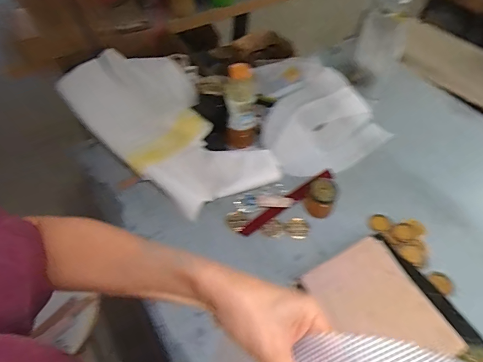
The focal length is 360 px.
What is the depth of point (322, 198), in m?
0.72
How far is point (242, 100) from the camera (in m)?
0.79
